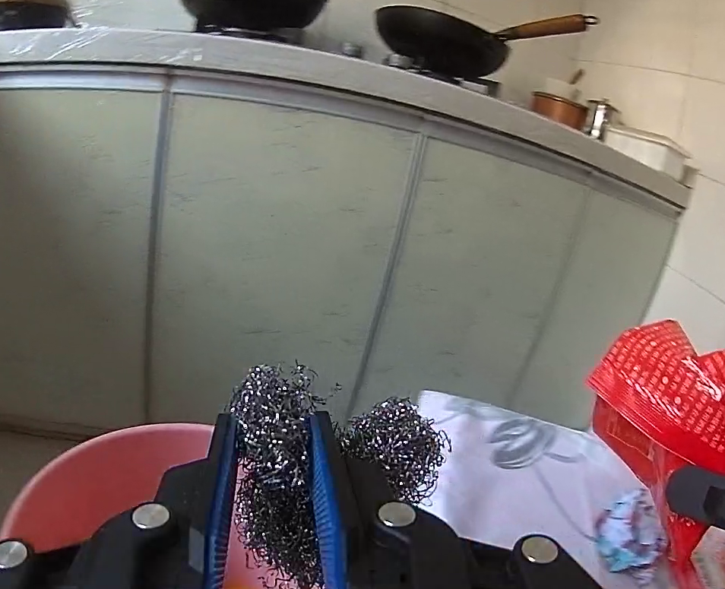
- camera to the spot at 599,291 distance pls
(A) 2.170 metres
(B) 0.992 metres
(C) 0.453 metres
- (B)
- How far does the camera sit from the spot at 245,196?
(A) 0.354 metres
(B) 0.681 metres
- (B)
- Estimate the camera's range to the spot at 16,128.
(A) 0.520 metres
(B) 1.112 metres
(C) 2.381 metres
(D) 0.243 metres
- (A)
